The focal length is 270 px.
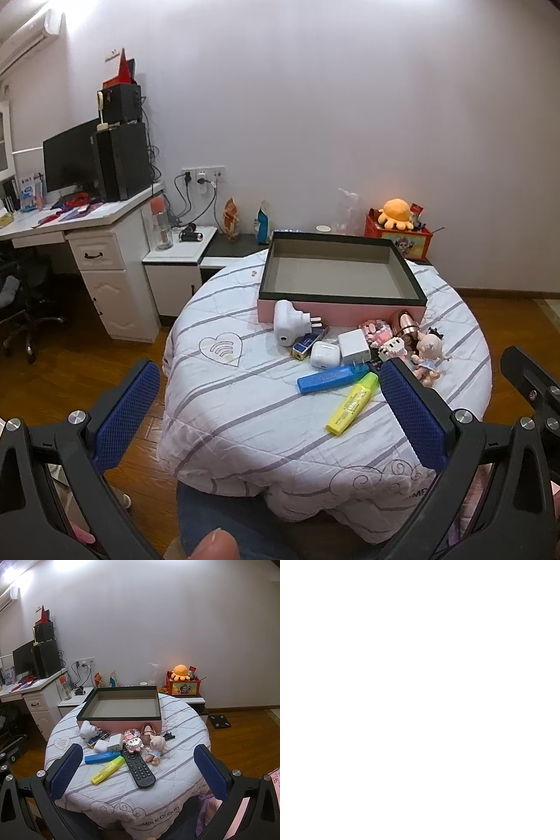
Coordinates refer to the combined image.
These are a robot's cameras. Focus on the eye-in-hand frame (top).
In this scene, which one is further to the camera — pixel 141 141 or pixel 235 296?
pixel 141 141

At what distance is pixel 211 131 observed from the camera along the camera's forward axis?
3.899 ft

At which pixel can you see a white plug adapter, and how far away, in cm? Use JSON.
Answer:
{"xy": [287, 322], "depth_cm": 37.2}

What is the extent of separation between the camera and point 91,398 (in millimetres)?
953

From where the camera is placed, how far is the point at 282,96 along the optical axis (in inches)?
42.64

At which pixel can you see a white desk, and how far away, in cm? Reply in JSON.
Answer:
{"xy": [71, 224], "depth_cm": 88.9}

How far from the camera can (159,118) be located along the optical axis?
113.2 cm

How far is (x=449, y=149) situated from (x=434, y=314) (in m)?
1.246

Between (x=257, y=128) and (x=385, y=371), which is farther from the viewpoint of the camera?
(x=257, y=128)

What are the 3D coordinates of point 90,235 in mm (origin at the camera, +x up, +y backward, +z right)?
(195, -920, -813)

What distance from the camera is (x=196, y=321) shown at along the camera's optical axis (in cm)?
42.4

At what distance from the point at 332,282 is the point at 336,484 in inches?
14.88

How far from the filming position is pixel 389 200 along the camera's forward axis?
133.8 centimetres

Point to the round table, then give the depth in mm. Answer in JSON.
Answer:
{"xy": [239, 413], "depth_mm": 289}

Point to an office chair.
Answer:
(17, 296)

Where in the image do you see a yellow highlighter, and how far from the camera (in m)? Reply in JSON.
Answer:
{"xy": [354, 402], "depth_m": 0.291}

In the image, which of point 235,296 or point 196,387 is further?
point 235,296

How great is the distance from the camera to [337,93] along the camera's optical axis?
1.056 meters

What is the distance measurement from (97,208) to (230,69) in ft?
3.074

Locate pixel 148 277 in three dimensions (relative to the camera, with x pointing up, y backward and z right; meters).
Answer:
(0.014, -1.223, -0.657)

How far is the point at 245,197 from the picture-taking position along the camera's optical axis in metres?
1.383

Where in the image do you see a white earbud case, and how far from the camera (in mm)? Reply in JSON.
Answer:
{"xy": [325, 354], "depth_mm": 356}

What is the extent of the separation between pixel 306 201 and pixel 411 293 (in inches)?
40.42
